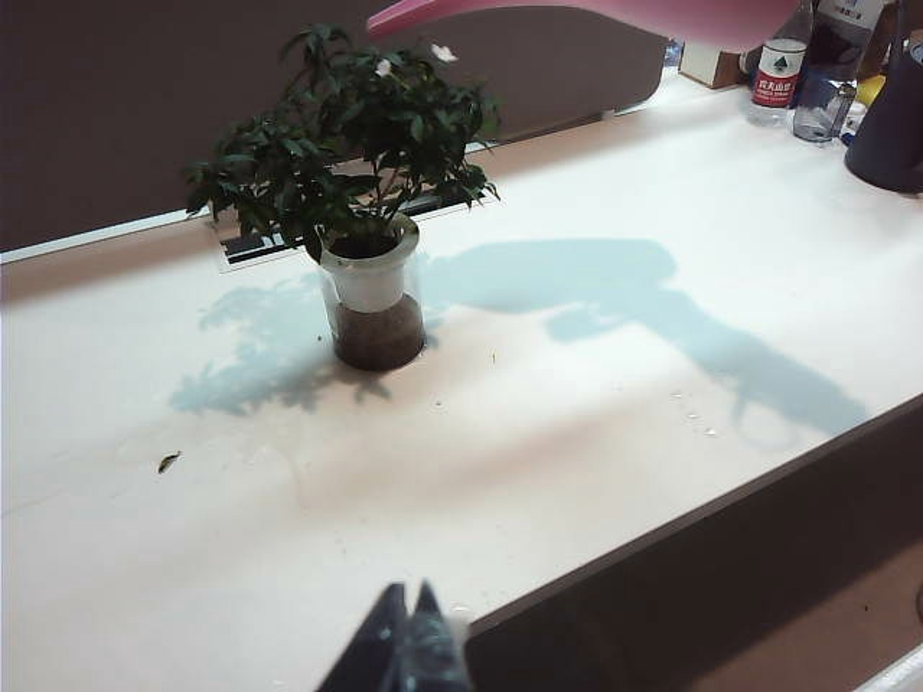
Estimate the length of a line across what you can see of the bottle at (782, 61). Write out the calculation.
Physical size ≈ 6.4 cm
Opposite edges: (761, 56), (800, 67)
Size in pixels = √((800 − 761)² + (67 − 56)²) = 41 px
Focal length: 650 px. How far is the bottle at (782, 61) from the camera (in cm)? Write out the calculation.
Depth = focal length × physical size / size in pixels = 650 × 6.4 / 41 = 101.5 cm
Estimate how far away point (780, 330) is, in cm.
74.1
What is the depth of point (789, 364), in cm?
70.1
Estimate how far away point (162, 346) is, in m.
0.734
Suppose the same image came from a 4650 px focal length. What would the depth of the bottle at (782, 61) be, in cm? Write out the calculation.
Depth = focal length × physical size / size in pixels = 4650 × 6.4 / 41 = 725.9 cm
